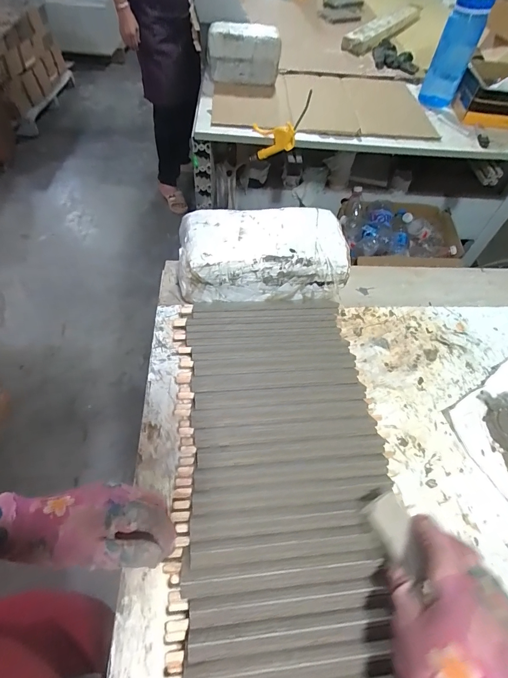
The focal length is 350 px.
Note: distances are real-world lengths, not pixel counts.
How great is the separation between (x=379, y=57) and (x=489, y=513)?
1.281 metres

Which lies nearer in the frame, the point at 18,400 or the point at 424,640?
the point at 424,640

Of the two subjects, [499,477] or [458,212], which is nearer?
[499,477]

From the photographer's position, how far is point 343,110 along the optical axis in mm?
1094

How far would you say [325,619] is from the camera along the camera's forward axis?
11.71 inches

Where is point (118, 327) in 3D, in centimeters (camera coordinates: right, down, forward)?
(-65.2, -5.6, 170.5)

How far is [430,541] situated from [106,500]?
0.271 m

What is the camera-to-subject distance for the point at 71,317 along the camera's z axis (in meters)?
1.777

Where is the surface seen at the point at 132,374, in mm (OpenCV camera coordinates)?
(-522, 152, 1517)

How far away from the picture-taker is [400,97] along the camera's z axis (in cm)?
111.5

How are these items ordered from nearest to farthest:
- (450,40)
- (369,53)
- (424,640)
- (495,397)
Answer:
(424,640), (495,397), (450,40), (369,53)

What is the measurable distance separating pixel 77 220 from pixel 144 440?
7.884ft

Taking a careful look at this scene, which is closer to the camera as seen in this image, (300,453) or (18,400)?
(300,453)

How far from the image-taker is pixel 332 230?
20.08 inches

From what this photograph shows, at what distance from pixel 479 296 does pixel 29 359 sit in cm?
169.2

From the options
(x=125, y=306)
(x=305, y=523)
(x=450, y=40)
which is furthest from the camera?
(x=125, y=306)

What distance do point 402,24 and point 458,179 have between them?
1.913 ft

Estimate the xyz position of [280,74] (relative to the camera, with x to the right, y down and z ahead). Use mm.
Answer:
(75, -759, 1015)

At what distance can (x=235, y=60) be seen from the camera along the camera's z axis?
3.060 ft

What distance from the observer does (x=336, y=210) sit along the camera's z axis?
56.13 inches

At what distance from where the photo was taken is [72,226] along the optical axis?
237.1 cm

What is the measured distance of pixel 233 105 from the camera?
38.98 inches

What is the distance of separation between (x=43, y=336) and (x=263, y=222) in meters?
1.538
